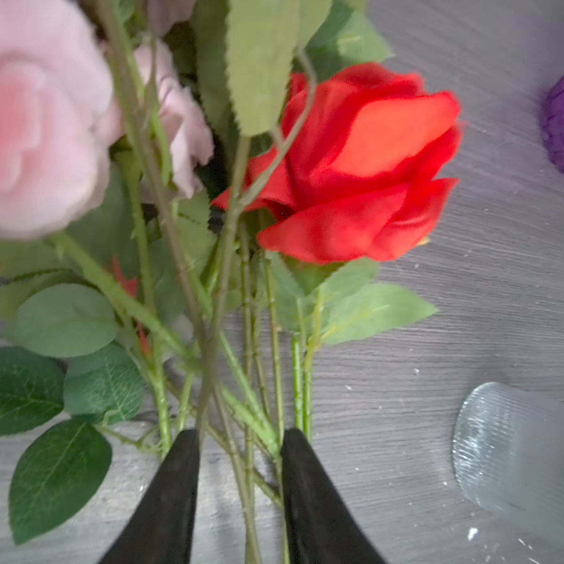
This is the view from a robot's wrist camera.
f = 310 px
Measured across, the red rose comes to 4.9 cm.
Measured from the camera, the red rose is 10.1 cm away.
